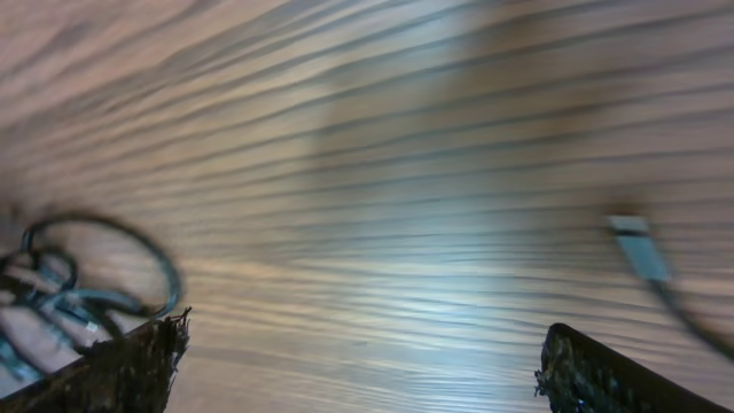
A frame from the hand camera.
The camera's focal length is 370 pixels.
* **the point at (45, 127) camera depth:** 7.4 in.
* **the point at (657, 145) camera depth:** 4.6 in.
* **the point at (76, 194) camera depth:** 8.1 in.
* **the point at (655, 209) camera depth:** 5.0 in.
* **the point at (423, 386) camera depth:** 8.0 in.
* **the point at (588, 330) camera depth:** 6.2 in.
